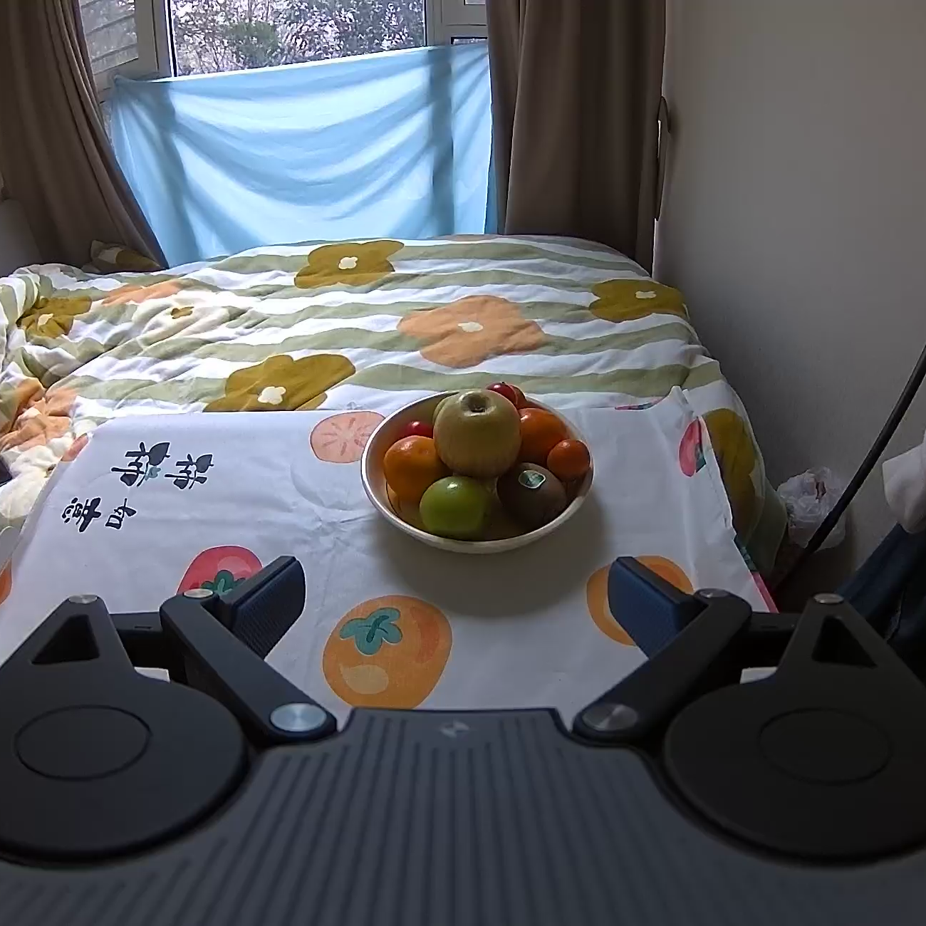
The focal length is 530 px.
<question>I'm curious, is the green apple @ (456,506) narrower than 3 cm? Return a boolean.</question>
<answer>False</answer>
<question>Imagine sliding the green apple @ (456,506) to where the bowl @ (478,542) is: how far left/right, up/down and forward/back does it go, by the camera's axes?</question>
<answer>Right by 1.7 cm; down by 3.0 cm; forward by 1.4 cm</answer>
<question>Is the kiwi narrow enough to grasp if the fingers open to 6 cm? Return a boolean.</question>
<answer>True</answer>
